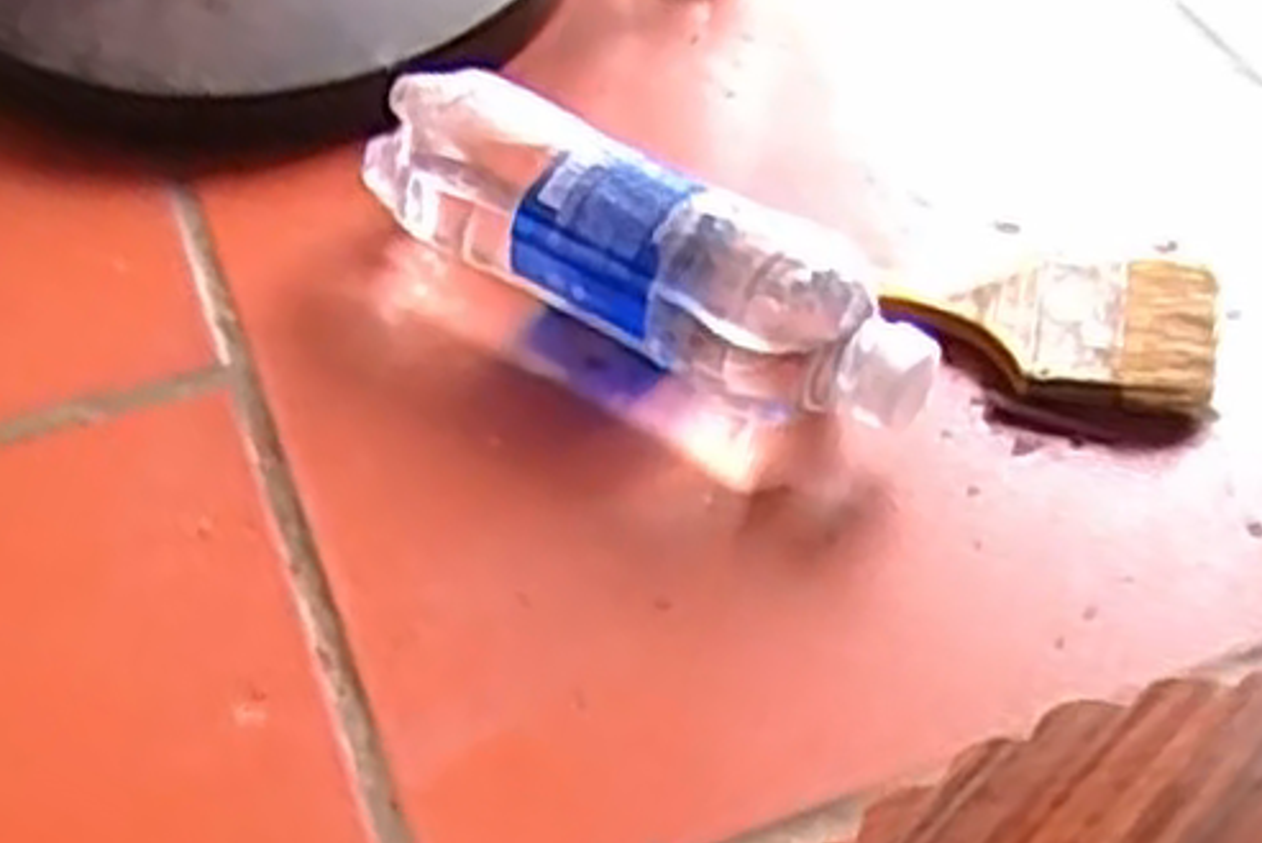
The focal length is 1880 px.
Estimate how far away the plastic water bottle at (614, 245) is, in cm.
62.3
